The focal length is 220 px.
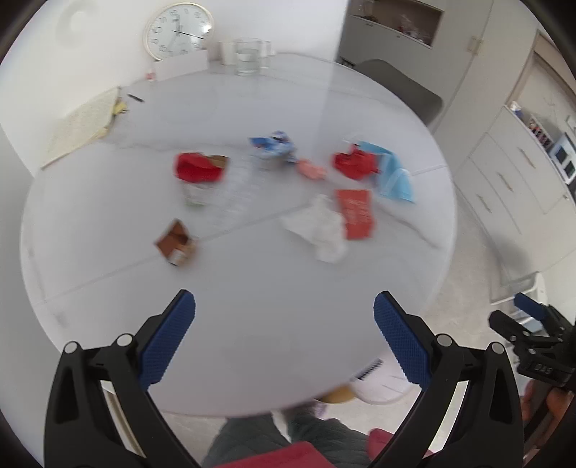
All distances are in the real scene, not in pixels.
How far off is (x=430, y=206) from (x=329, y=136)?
25.3cm

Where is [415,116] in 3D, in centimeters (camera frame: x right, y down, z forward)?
(43.9, -39.1, 56.5)

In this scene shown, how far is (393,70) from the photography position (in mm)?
651

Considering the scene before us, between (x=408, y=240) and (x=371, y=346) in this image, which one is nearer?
(x=371, y=346)

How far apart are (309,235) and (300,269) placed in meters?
0.045

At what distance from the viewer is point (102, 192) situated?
318 millimetres

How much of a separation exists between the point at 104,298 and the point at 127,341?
271mm

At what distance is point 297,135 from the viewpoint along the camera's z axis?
1.385 ft

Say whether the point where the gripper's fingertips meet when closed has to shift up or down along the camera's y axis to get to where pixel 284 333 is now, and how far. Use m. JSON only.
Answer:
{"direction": "down", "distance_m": 0.084}

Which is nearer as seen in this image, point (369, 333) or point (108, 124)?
point (369, 333)

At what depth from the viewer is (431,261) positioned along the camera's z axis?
31.2cm

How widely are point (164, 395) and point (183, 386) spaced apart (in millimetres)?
33

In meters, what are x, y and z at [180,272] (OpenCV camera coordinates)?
(-0.137, 0.050, 0.270)

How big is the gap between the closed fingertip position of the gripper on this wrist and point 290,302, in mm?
145

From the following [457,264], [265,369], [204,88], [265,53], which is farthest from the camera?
[457,264]

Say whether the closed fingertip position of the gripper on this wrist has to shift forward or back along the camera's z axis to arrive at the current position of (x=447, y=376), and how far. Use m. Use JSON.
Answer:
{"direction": "back", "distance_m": 0.085}

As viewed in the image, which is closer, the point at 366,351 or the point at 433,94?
the point at 366,351

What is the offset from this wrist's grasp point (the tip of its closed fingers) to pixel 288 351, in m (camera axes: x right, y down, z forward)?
(0.006, 0.103, 0.106)

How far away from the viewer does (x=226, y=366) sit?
0.221 m

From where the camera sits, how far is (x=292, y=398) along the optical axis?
20.8 cm

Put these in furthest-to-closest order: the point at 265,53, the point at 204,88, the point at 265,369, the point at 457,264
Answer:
the point at 457,264 → the point at 265,53 → the point at 204,88 → the point at 265,369

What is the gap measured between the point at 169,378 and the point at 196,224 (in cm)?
21.7

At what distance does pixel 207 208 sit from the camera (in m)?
0.320

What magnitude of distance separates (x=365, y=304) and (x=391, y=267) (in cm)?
7.3

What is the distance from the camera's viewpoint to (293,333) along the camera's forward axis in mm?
248

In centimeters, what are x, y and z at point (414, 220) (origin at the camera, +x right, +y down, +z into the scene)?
(23.2, -2.4, 34.7)

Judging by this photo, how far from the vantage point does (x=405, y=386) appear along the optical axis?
41.5 centimetres
